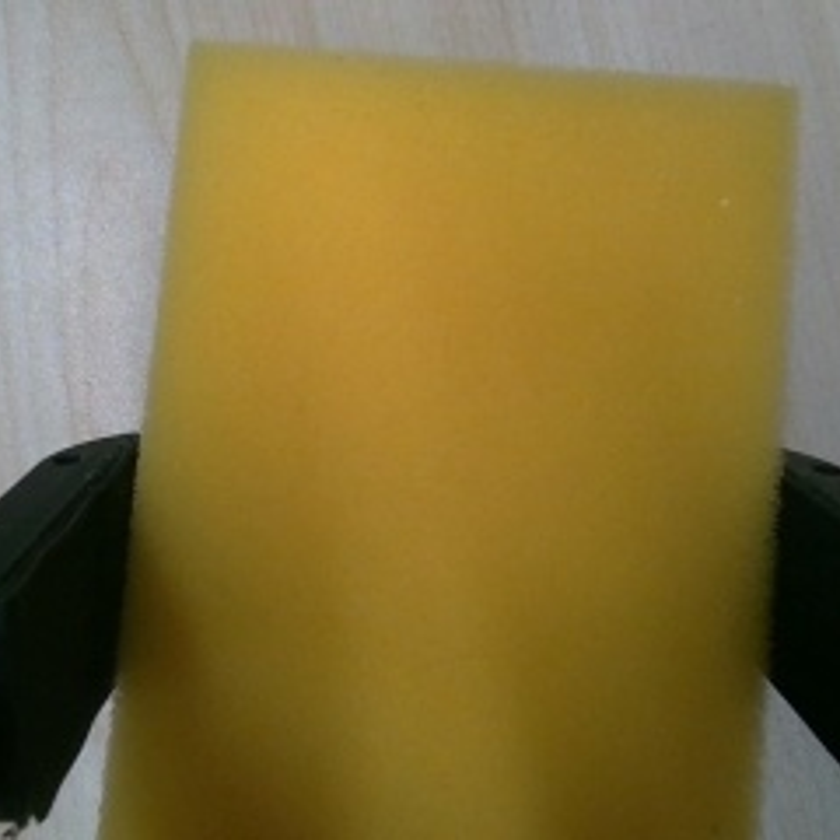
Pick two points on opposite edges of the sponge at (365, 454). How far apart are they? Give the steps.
True size ≈ 5.9 cm
Edges: (144, 440), (770, 480)
Size in the image = sqrt((770 - 144)^2 + (480 - 440)^2) = 627 px
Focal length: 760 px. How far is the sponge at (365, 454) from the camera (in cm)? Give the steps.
Distance = focal length * true size / size in the image = 760 * 5.9 / 627 = 7.2 cm
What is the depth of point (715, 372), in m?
0.07
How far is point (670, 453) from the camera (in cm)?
7.0
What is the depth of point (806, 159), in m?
0.12
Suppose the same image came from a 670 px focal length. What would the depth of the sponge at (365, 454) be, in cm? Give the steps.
Distance = focal length * true size / size in the image = 670 * 5.9 / 627 = 6.3 cm
